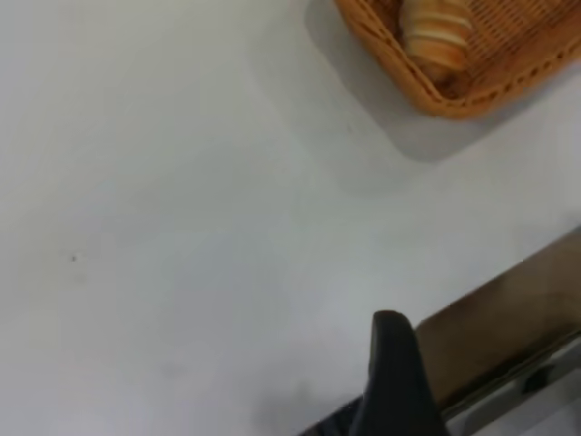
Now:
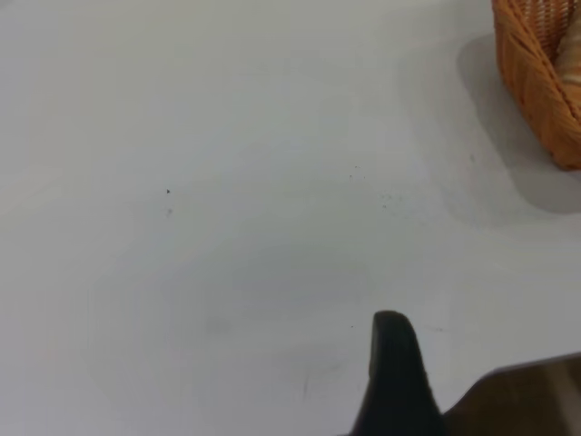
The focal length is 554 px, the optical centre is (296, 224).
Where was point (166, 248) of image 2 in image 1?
[95, 315]
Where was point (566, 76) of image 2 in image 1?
[413, 31]
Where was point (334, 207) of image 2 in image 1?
[239, 220]
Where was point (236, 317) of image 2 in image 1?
[186, 357]
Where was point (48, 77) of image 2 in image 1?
out of view
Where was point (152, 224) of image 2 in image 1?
[72, 296]
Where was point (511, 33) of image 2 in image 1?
[350, 12]
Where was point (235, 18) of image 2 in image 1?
[65, 38]
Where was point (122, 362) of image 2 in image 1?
out of view
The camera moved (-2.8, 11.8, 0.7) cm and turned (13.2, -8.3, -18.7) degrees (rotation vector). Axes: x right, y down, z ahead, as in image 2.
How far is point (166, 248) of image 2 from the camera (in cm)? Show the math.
Same point in image 1: (95, 315)
Lens distortion: small
Without the rotation = (95, 315) rotated by (-13.2, 8.3, 18.7) degrees = (134, 385)
Parallax in y = 385 − 248 = 137 px
Pixels from centre = 385 − 224 = 161 px
Depth = (focal length × move down − pixels from centre × move ahead) / parallax = (554 × 11.8 − 161 × 0.7) / 137 = (6537.2 − 112.7) / 137 = 6424.5 / 137 = 46.9 cm
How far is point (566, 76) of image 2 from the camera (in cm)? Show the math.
Same point in image 1: (413, 31)
Lens distortion: small
Without the rotation = (413, 31) rotated by (-13.2, 8.3, 18.7) degrees = (528, 218)
Parallax in y = 218 − 76 = 142 px
Pixels from centre = 218 − 224 = -6 px
Depth = (focal length × move down − pixels from centre × move ahead) / parallax = (554 × 11.8 − (-6) × 0.7) / 142 = (6537.2 − (-4.2)) / 142 = 6541.4 / 142 = 46.1 cm
